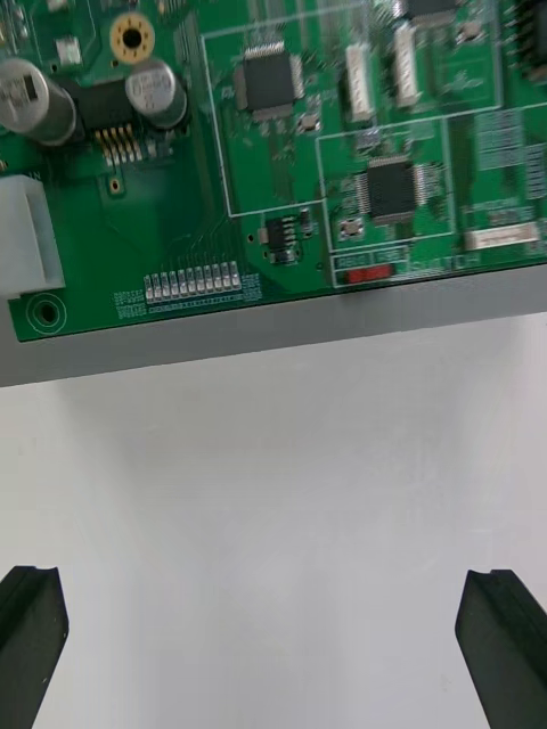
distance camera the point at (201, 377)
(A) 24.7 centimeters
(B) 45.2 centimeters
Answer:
A
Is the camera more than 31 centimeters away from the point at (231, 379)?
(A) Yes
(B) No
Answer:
B
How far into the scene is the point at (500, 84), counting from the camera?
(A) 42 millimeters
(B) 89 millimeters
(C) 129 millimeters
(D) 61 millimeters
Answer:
B
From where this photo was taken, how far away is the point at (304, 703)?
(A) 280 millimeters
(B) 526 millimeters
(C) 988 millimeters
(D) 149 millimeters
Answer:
A
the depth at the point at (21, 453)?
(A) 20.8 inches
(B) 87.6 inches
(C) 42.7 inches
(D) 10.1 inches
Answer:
D
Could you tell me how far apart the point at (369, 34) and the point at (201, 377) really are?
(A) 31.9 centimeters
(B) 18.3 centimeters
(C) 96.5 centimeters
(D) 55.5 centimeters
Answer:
B
